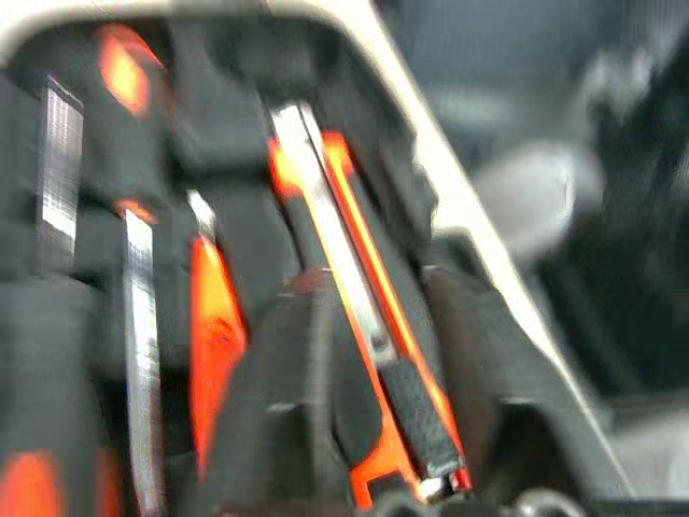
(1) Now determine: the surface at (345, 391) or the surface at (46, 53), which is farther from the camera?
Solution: the surface at (46, 53)
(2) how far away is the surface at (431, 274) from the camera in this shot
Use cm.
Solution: 10.1cm
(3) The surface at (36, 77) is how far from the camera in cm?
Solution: 16.6cm
